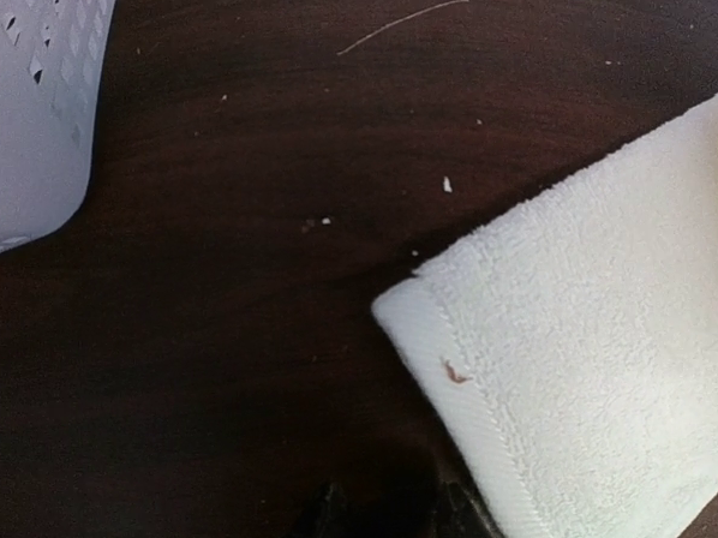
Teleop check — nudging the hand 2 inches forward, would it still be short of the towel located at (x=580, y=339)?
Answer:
No.
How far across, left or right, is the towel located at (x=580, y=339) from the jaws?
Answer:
2.1 inches right, more or less.
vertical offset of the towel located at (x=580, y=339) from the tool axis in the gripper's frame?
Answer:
Looks like 1.3 inches up.
